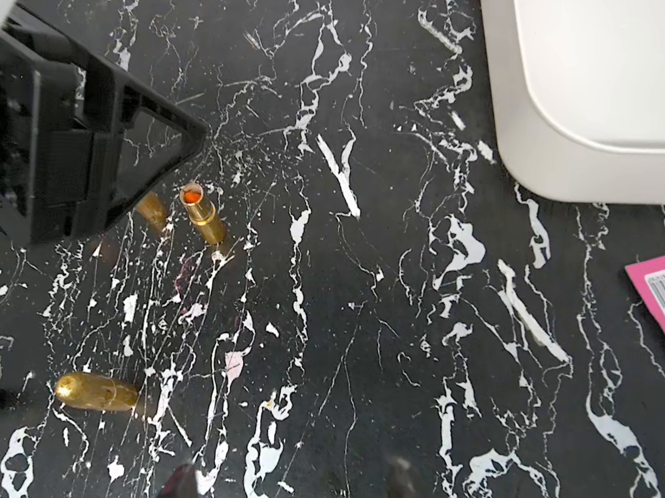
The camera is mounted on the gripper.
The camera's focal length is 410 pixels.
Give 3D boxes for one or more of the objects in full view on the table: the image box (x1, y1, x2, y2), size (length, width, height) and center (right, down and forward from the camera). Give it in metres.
- gold lipstick cap: [55, 372, 139, 411]; [0.017, 0.015, 0.071]; [-0.140, 0.084, 0.246] m

